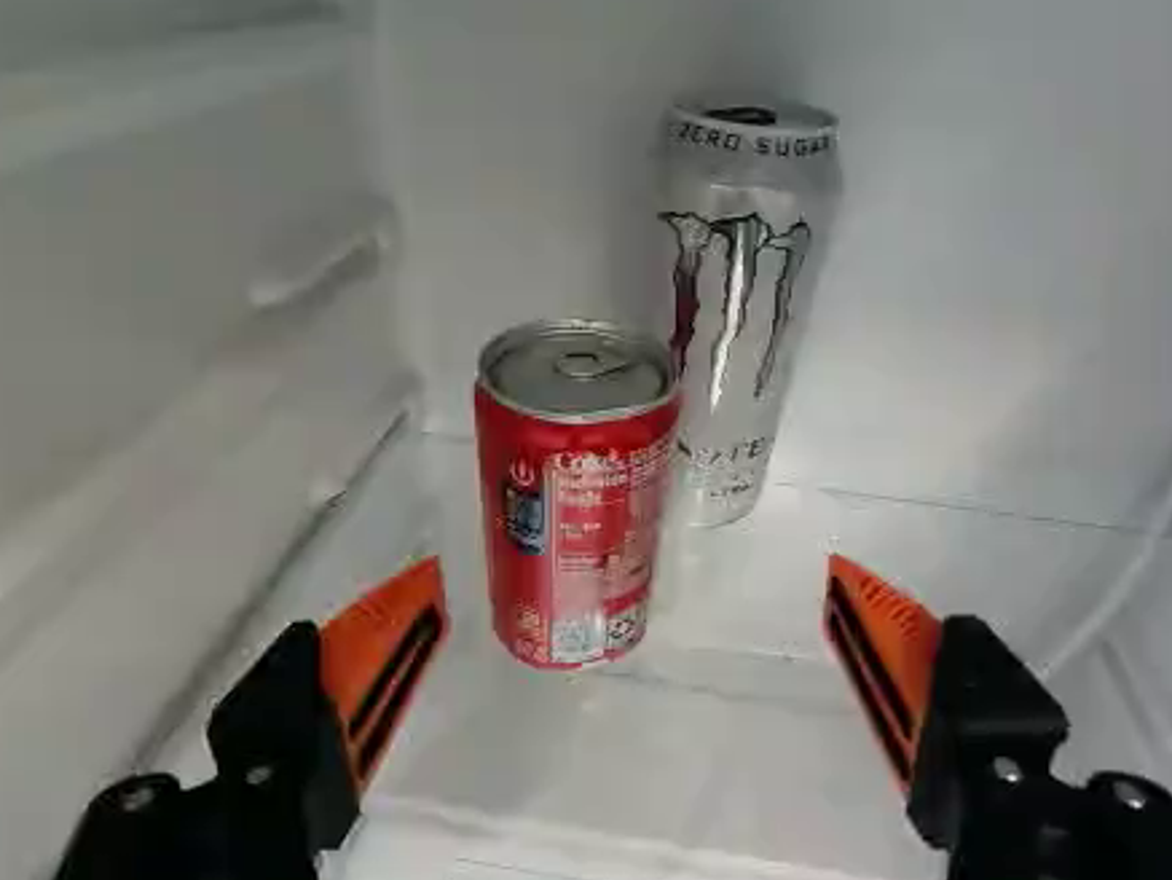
Operator: Quick check: width of the red can near (580, 495), in centimetres? Reply in plain English.
Robot: Just about 5.1 cm.
Operator: length the red can near (580, 495) please
Answer in centimetres. Reply in plain English.
Robot: 11.0 cm.
Operator: Which one is more in the foreground, the red can near (580, 495) or the taller silver can near (738, 307)? Reply in plain English.
Robot: The red can, I think.
